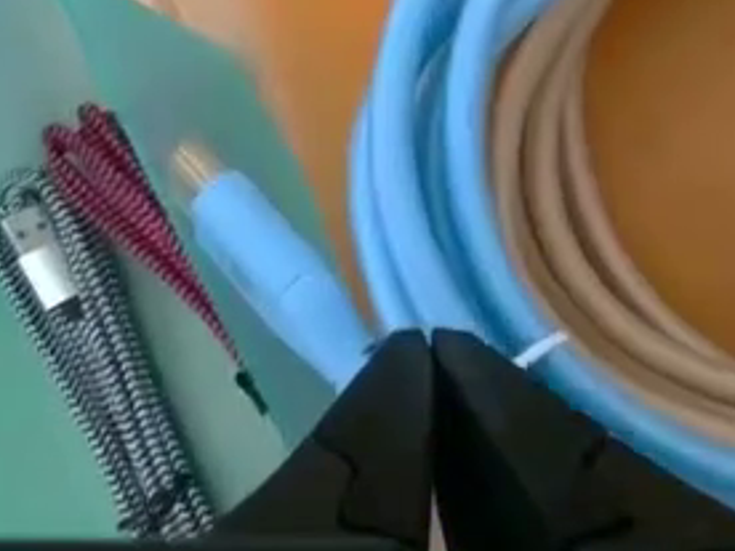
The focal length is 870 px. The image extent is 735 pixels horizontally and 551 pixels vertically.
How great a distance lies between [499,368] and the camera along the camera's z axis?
92 mm

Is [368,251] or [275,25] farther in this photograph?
[275,25]

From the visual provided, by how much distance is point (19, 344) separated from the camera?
0.257 m

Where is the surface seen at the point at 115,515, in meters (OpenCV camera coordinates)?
(-0.071, 0.067, 0.245)

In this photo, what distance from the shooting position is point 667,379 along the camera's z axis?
155 mm

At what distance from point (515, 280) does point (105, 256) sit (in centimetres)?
14.5

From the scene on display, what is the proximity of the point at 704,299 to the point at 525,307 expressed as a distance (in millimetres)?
69

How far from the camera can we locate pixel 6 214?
236 mm

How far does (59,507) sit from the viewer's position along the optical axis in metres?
0.254

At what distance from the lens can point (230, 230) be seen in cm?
12.9

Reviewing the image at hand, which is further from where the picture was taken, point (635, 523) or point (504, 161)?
point (504, 161)

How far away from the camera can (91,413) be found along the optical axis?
0.761ft

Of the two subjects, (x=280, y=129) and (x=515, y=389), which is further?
(x=280, y=129)

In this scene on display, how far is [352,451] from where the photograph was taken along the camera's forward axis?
0.073m

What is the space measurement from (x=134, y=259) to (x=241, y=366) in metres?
0.043

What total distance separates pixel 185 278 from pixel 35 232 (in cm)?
4.8

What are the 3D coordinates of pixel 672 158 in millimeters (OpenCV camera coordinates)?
(60, -23, 172)
